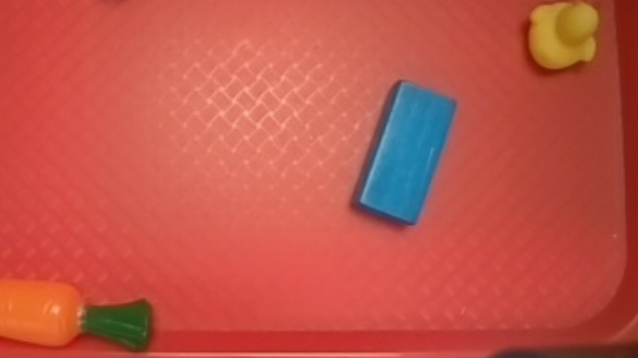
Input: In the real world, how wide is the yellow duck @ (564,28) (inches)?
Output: 1 in
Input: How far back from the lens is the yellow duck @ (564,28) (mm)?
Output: 274 mm
